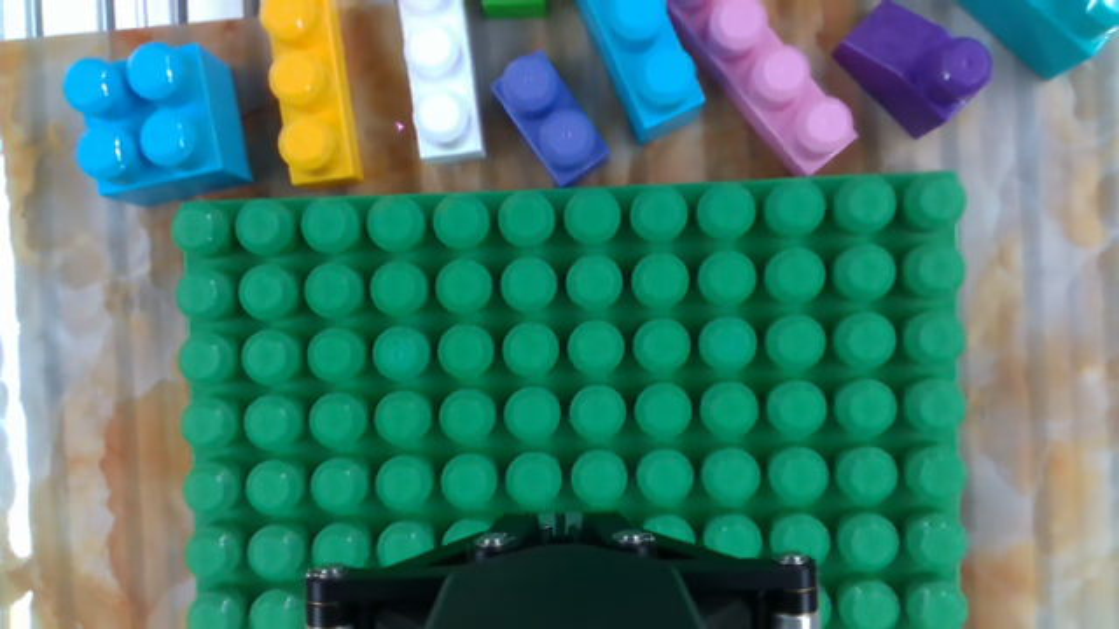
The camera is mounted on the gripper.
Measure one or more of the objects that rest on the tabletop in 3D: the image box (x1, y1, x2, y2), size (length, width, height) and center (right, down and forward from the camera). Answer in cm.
blue toy block: [63, 42, 252, 206]; [6.6, 6.4, 5.7]; [-19.5, -9.2, 39.8] cm
purple toy block: [491, 52, 608, 187]; [6.2, 3.2, 3.9]; [-0.4, -9.5, 40.0] cm

